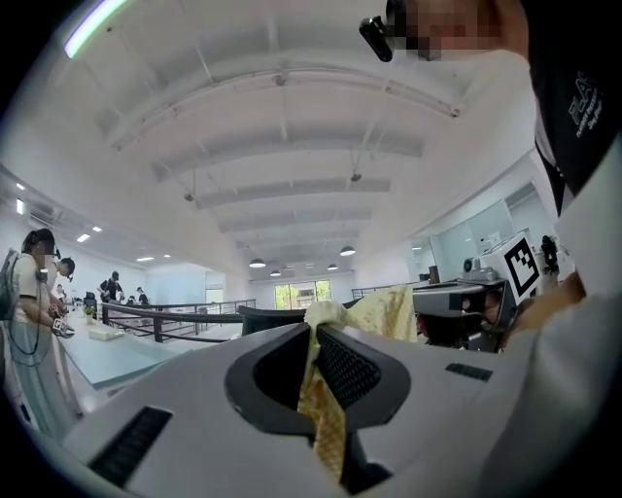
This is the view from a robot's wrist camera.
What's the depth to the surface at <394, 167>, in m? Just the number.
3.23
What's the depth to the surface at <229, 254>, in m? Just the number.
5.78
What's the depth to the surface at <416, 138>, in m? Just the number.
2.19
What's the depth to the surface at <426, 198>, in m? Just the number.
2.75
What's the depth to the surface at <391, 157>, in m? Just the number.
2.57
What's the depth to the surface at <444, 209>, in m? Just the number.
2.30
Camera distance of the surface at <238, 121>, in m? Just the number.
1.81
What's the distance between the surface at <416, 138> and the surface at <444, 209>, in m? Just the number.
1.58
